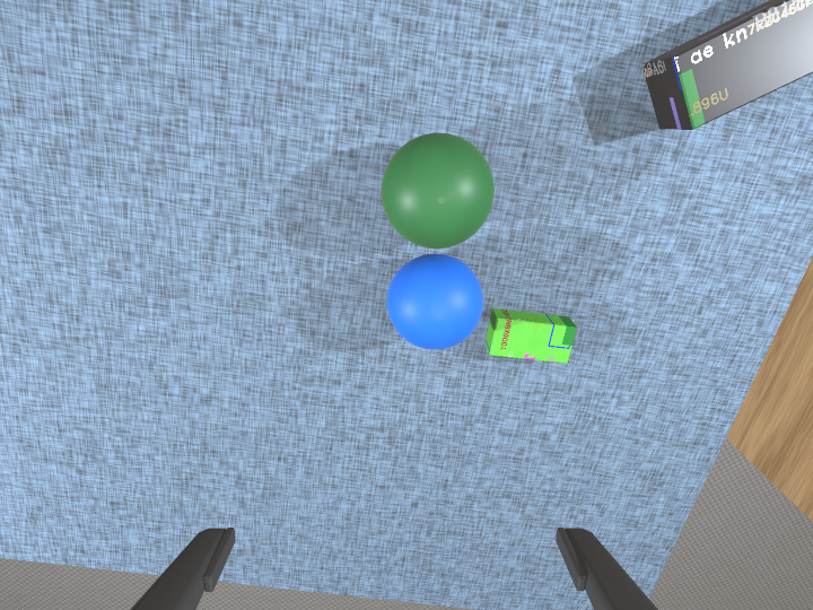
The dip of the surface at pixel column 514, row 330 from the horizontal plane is 0°.
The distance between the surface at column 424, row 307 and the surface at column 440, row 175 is 0.07 m.
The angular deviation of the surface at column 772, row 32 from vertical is 90°.
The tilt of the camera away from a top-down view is 21°.
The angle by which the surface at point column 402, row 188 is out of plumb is 50°.
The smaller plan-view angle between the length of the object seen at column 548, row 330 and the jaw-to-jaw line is 6°.
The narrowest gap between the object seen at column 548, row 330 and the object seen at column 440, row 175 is 0.06 m.
